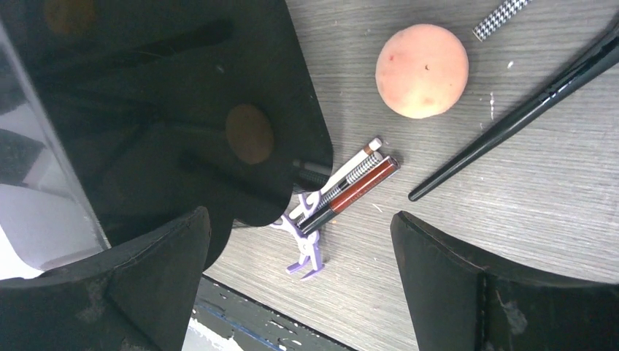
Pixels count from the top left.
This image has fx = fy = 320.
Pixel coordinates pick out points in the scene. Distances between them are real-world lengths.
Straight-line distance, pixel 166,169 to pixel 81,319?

Around 92 mm.

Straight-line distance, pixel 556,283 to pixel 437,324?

Around 47 mm.

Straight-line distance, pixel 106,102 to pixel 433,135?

Around 196 mm.

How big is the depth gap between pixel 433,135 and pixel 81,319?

Around 158 mm.

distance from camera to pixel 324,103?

Around 261 mm.

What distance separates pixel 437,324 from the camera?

Around 99 mm.

